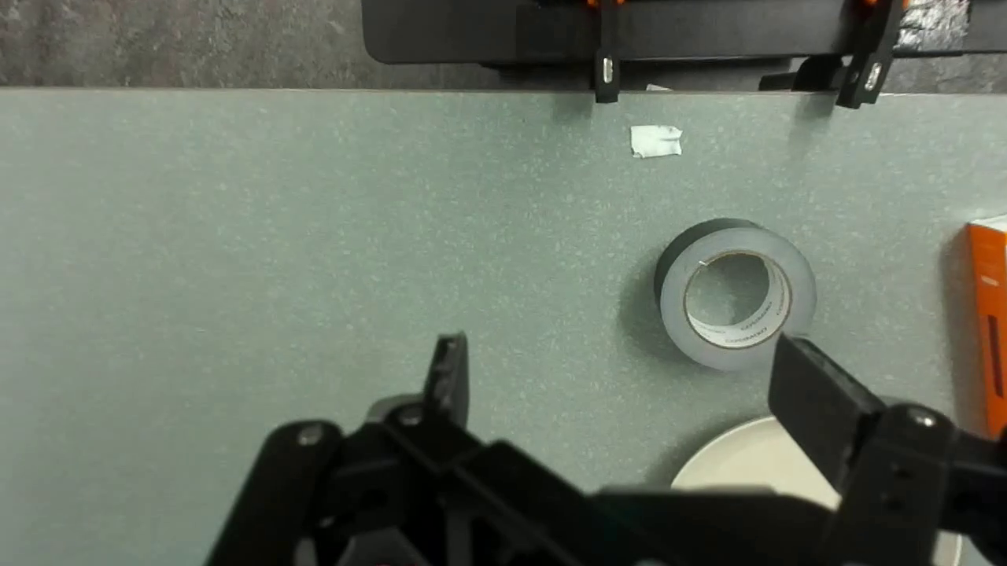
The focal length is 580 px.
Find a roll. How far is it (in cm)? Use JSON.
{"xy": [728, 347], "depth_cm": 49.1}
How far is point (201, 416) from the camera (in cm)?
62.6
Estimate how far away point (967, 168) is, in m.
0.456
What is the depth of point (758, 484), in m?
0.565
